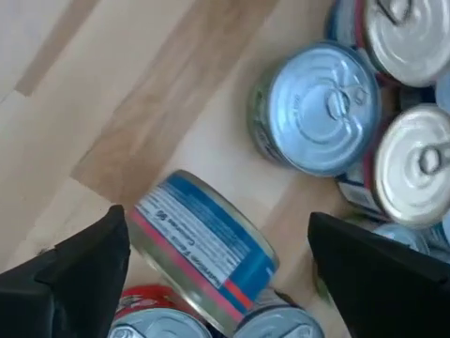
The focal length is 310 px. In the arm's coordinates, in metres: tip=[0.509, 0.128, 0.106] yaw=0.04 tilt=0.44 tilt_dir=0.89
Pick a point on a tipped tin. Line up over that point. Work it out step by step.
Tipped tin: at (205, 245)
Going straight down, the gripper lands at: (200, 210)
Error right in the picture ≈ 0.001 m
Error up in the picture ≈ -0.015 m
Picture right, in the arm's axes = (cos(yaw), sin(yaw)) = (cos(0.04), sin(0.04)) = (0.999, 0.040)
Picture up, in the arm's axes = (-sin(yaw), cos(yaw)) = (-0.040, 0.999)
Move = error right × picture right + error up × picture up = 0.001 × (0.999, 0.040) + (-0.015) × (-0.040, 0.999) = (0.002, -0.015) m
Target = tip + move = (0.509, 0.128) + (0.002, -0.015) = (0.511, 0.113) m
Length of the move = √(0.002² + (-0.015)²) = 0.015 m
Lined up already (within 0.02 m)? 0.015 < 0.02, so yes
